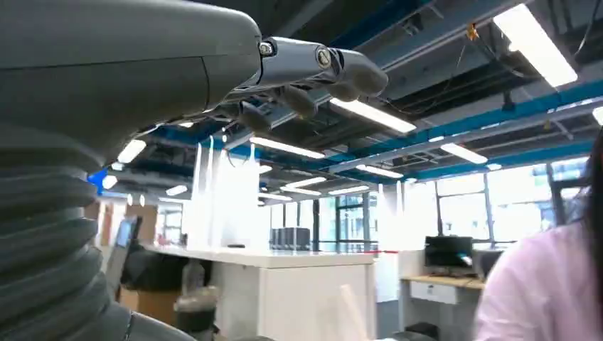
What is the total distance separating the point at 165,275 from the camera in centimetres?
88.7

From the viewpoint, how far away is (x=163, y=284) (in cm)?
88.2

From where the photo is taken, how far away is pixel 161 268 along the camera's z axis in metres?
0.886

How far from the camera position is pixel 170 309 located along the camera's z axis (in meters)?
0.865
